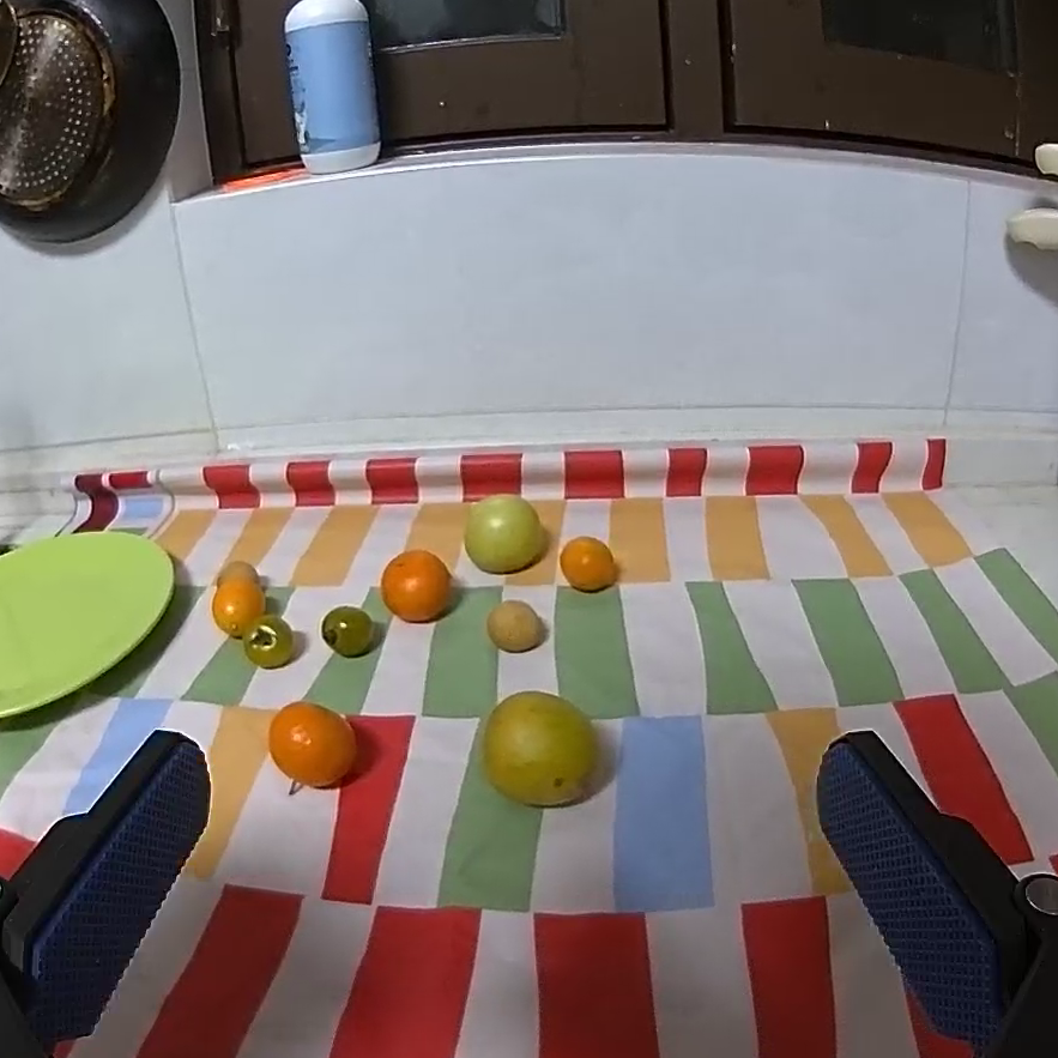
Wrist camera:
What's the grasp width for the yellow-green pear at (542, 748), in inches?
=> About 2 inches, judging by the image.
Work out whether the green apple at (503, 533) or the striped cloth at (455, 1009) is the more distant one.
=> The green apple is more distant.
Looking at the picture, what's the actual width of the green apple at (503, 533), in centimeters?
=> It's about 5 centimeters across.
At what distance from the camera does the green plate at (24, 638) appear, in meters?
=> It's about 0.41 meters away.
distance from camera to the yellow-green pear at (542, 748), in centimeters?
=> That's 28 centimeters.
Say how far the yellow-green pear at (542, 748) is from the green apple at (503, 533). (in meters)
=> Looks like 0.19 meters.
